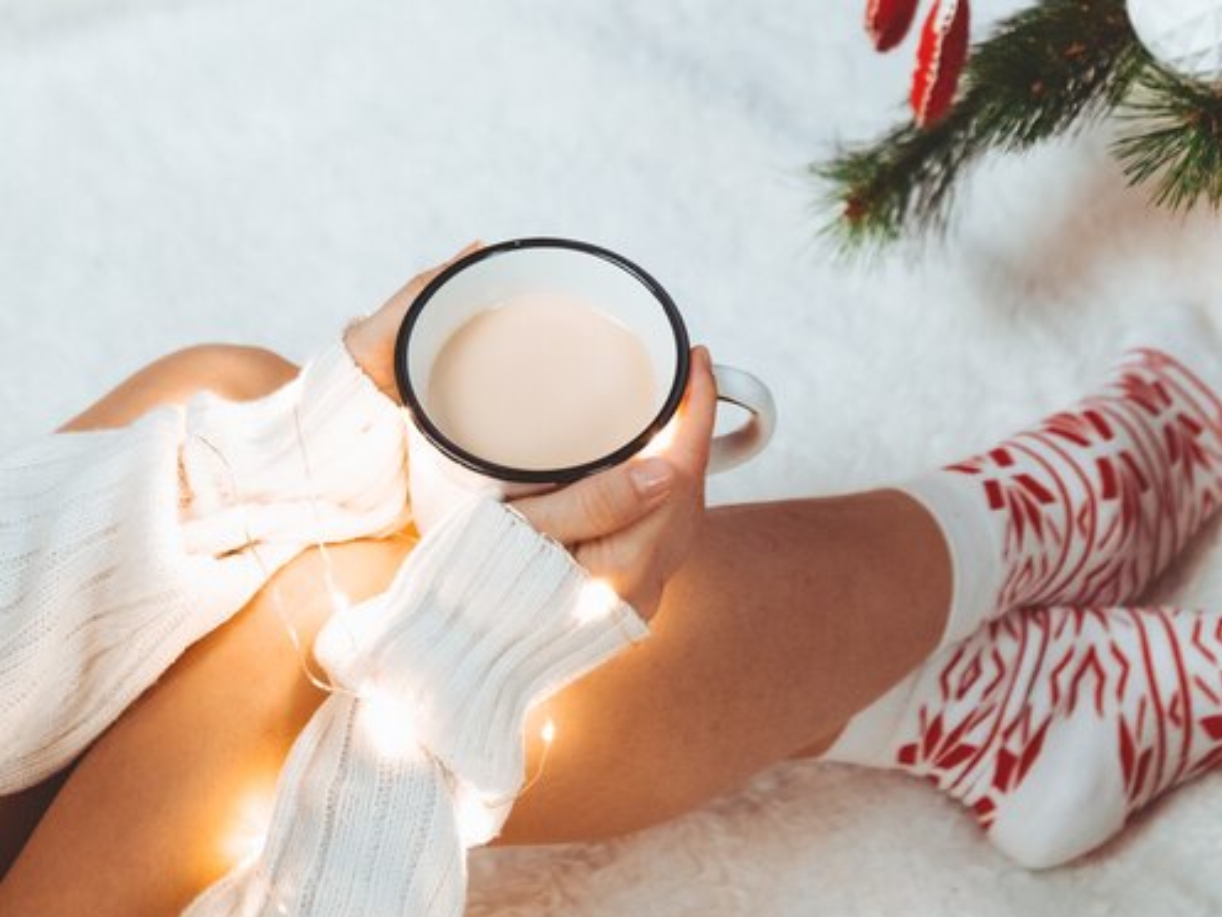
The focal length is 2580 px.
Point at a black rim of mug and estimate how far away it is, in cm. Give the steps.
Location: (553, 472)
Endpoints: (397, 383), (688, 351)
Span in pixels = √((688 - 397)² + (383 - 351)²) = 293 px
Actual span ≈ 8.9 cm
Depth = focal length × actual span / span in pixels = 2580 × 8.9 / 293 = 78.4 cm
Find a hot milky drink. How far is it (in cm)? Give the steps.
Location: (543, 383)
Endpoints: (429, 385), (654, 383)
Span in pixels = √((654 - 429)² + (385 - 383)²) = 225 px
Actual span ≈ 7.0 cm
Depth = focal length × actual span / span in pixels = 2580 × 7.0 / 225 = 80.3 cm
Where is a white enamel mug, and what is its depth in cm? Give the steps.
Location: (594, 292)
Endpoints: (397, 341), (767, 390)
Span in pixels = √((767 - 397)² + (390 - 341)²) = 373 px
Actual span ≈ 11.7 cm
Depth = focal length × actual span / span in pixels = 2580 × 11.7 / 373 = 80.9 cm
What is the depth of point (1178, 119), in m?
1.000
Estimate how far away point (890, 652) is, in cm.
98.2
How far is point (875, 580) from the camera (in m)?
0.973
